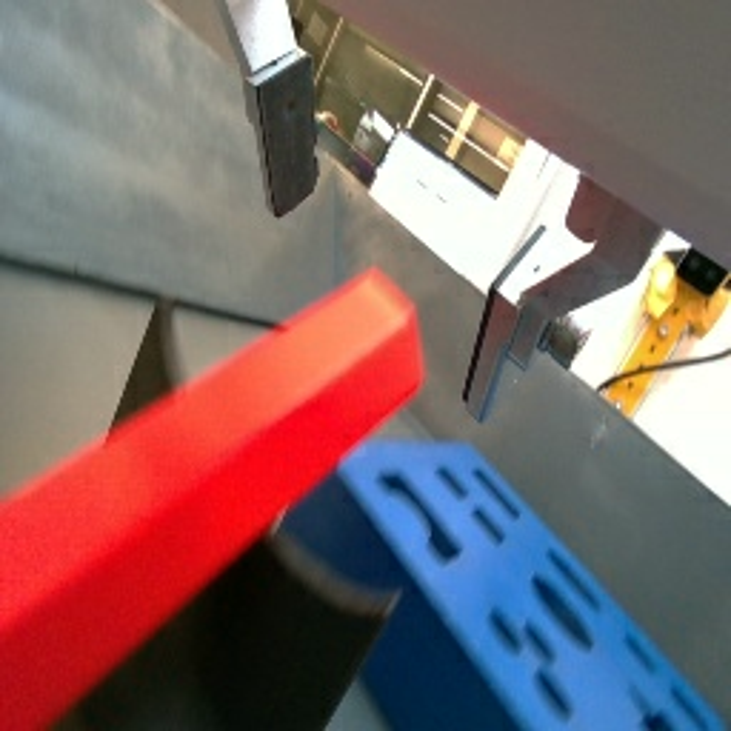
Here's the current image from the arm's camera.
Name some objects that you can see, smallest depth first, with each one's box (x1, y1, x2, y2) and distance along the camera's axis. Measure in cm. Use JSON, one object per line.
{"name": "red rectangular block", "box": [0, 271, 423, 728], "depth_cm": 9.6}
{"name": "blue plastic box", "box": [286, 443, 722, 731], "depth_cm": 21.9}
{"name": "yellow metal bracket", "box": [605, 257, 728, 417], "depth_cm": 50.9}

